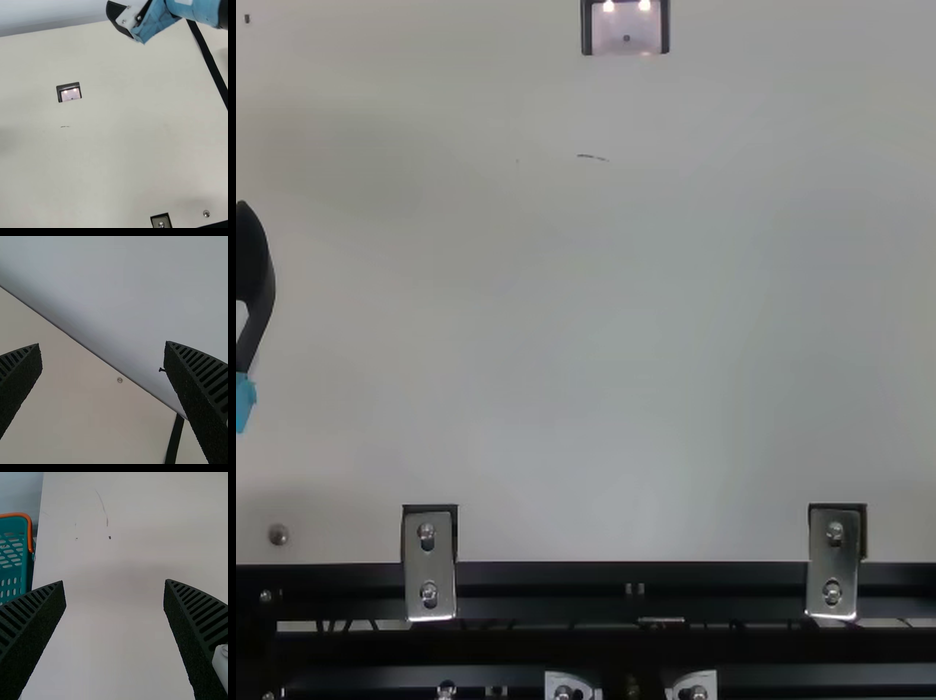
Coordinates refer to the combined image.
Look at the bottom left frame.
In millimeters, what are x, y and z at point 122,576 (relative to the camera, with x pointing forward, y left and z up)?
(293, -14, 15)

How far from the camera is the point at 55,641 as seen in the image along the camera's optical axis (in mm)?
262

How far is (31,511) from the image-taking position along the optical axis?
0.593 m

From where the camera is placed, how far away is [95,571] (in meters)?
0.300

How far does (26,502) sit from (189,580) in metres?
0.531

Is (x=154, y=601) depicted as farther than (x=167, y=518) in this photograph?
No

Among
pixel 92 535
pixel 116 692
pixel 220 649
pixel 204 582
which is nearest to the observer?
pixel 220 649

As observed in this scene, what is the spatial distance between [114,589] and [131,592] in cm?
2.5

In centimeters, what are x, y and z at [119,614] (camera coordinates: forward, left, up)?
(27.1, -0.9, -4.1)

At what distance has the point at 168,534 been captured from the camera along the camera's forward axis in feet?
1.046

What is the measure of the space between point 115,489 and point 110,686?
0.348 metres

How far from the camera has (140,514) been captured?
34.0 cm

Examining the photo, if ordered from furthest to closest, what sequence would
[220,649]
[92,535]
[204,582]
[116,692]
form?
[92,535] → [204,582] → [116,692] → [220,649]

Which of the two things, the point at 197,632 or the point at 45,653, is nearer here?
the point at 197,632

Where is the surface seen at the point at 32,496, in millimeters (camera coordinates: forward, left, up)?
(549, 238, 261)

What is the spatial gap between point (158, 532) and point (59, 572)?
0.183 metres

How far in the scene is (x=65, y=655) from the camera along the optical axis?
10.01 inches

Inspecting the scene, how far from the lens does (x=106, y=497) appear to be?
36.3cm

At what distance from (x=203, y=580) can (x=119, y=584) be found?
0.134 m

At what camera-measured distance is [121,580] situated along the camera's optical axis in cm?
29.1

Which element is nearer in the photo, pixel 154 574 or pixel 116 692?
pixel 116 692

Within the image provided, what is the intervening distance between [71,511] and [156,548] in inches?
6.90

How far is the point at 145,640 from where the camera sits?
254 mm
